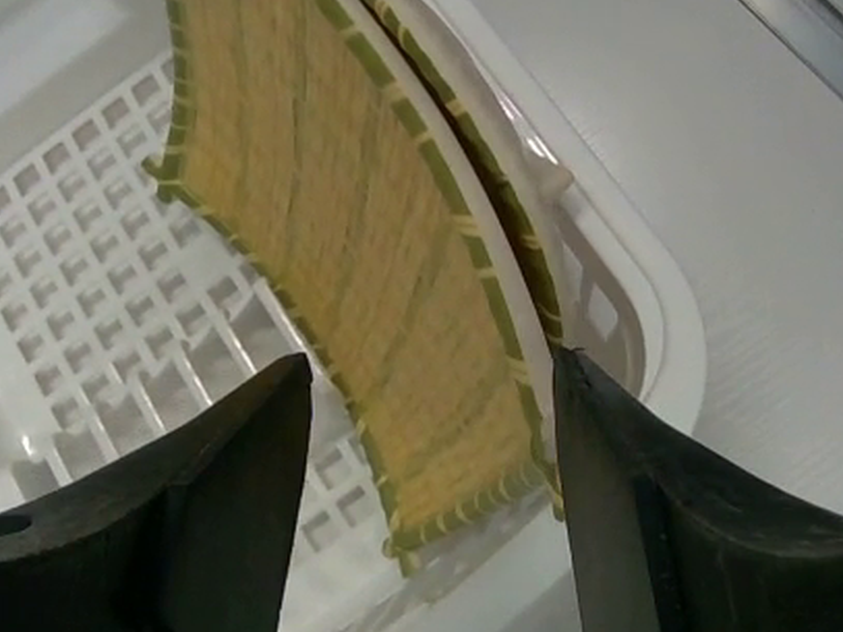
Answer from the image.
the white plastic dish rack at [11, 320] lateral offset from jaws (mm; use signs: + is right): -221
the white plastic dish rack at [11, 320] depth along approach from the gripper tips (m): 0.163
